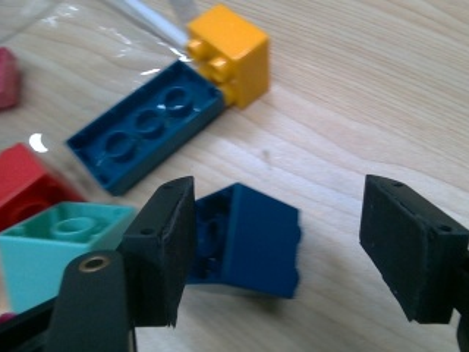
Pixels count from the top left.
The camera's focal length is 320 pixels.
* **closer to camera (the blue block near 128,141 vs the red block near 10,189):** red block
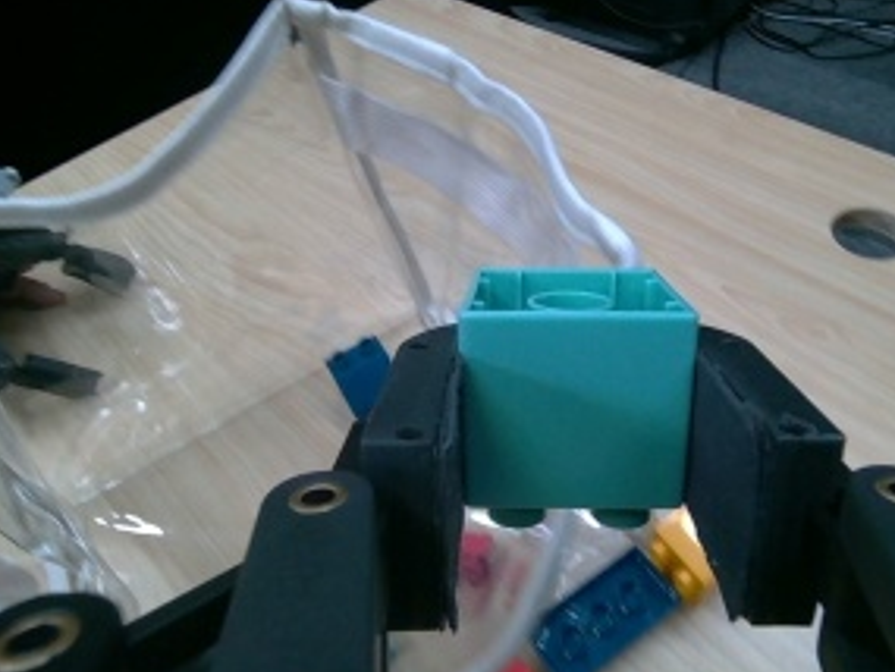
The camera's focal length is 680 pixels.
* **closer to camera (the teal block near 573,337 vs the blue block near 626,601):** teal block
